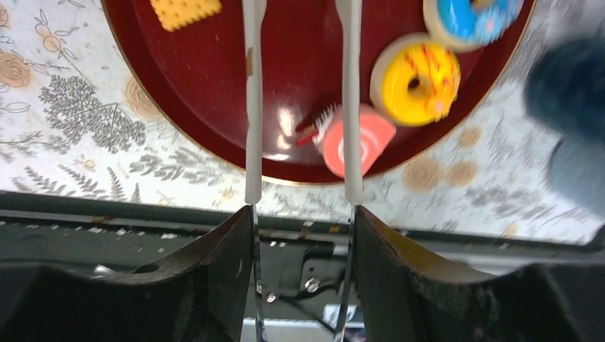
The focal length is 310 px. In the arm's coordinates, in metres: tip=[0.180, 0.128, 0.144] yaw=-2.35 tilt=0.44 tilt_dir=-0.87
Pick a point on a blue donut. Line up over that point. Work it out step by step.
Blue donut: pixel (477, 26)
Spot straight below the gripper: (298, 128)
Offset right in the image ≈ 0.126 m
Offset up in the image ≈ 0.082 m
Image right, in the arm's axes = (cos(yaw), sin(yaw)) = (cos(-2.35), sin(-2.35)) = (-0.703, -0.711)
Image up, in the arm's axes = (-sin(yaw), cos(yaw)) = (0.711, -0.703)
Move = offset right · image right + offset up · image up = 0.126 · (-0.703, -0.711) + 0.082 · (0.711, -0.703) = (-0.030, -0.147) m
New position = tip + move = (0.180, 0.128) + (-0.030, -0.147) = (0.150, -0.019) m
Distance to move = √((-0.030)² + (-0.147)²) = 0.150 m
Lined up to begin with (within 0.02 m)? 0.150 ≥ 0.02, so no
